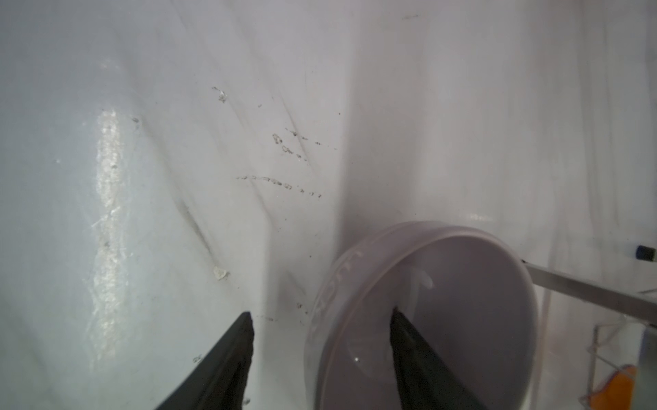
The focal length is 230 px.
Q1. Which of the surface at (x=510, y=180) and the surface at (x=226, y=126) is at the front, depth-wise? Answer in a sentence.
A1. Measured from the camera, the closer of the surface at (x=510, y=180) and the surface at (x=226, y=126) is the surface at (x=226, y=126).

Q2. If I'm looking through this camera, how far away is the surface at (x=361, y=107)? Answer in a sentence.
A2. The range from the camera to the surface at (x=361, y=107) is 144 mm.

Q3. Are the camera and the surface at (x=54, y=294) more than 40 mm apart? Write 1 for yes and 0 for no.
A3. 1

